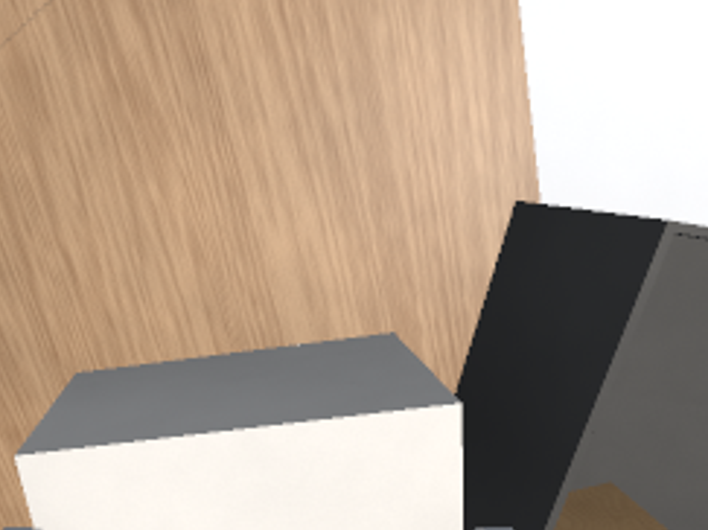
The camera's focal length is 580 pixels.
**What depth does the camera see the block seen at (246, 458) at?
Options: 0.02 metres | 0.13 metres | 0.06 metres | 0.03 metres**
0.13 metres

**Which one is deeper in the image, pixel (610, 429) or pixel (13, 484)?
Options: pixel (13, 484) | pixel (610, 429)**
pixel (610, 429)

**Give the 3D distance separating pixel (100, 126) and the block seen at (246, 458).
Options: 0.11 metres | 0.16 metres | 0.23 metres | 0.35 metres**
0.11 metres

**Which is nearer to us in this shot, pixel (100, 126) or pixel (266, 438)?
Options: pixel (266, 438) | pixel (100, 126)**
pixel (266, 438)

